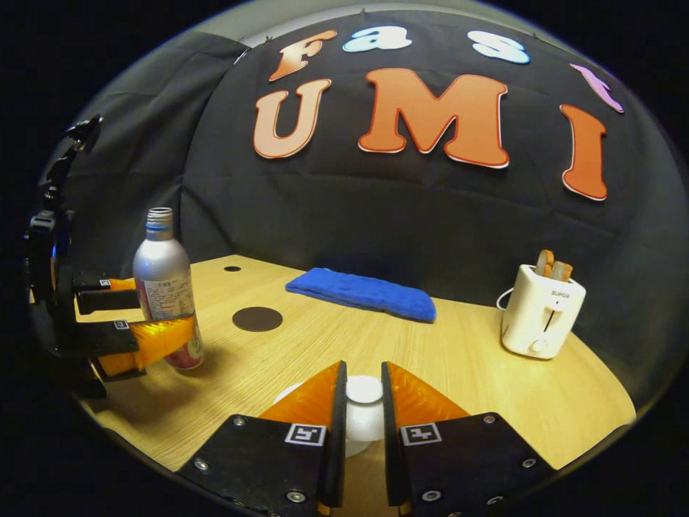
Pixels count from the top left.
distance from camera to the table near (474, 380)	10.1 inches
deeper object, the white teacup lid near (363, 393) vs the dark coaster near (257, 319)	The dark coaster
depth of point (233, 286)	21.1 inches
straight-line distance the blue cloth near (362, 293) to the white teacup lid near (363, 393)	16.8 inches
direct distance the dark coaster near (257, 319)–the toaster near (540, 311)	20.2 inches
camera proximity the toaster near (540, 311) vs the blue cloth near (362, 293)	The toaster
